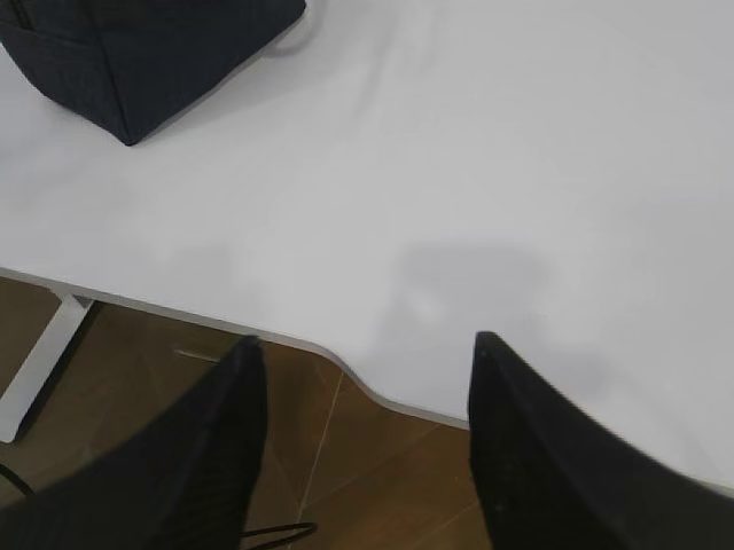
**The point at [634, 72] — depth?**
507 mm

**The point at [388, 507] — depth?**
993 mm

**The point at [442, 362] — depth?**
358 mm

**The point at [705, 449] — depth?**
329 mm

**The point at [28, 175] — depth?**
441 mm

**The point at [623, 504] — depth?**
63 mm

